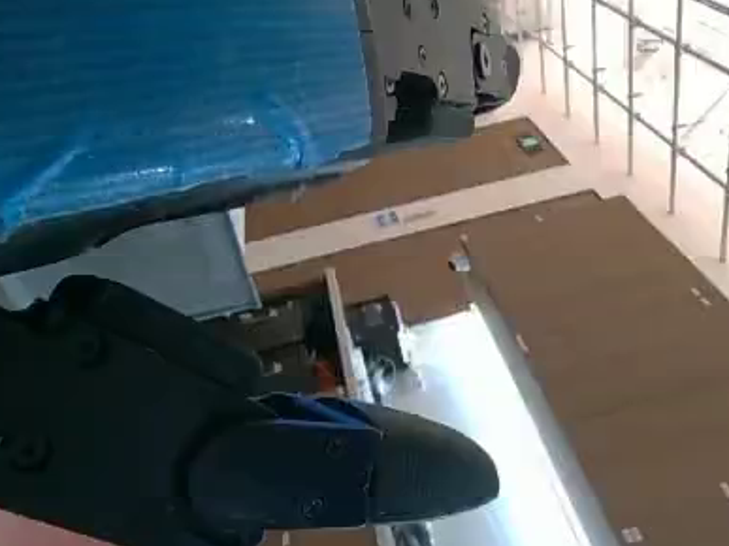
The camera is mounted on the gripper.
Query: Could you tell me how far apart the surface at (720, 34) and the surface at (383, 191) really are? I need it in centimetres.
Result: about 195.6cm
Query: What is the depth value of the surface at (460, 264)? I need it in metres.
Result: about 3.759m
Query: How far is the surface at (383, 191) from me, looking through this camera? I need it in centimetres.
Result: about 445.7cm
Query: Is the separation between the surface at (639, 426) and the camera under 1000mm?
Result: nope
